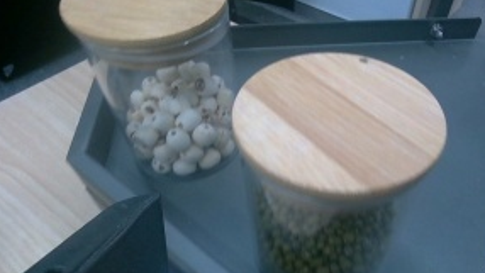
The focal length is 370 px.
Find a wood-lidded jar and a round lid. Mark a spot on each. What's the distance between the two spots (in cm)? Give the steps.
Wood-lidded jar: at (340, 122), depth ~ 10.8 cm
Round lid: at (121, 12), depth ~ 13.3 cm
Offset in the image plane ~ 8.8 cm
Depth offset = 13.3 - 10.8 = 2.5 cm
Total distance = sqrt(offset in the image plane**2 + depth offset**2) = sqrt(8.8**2 + 2.5**2) = 9.1 cm
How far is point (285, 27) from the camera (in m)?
0.250
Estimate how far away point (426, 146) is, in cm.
10.0
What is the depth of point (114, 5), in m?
0.135
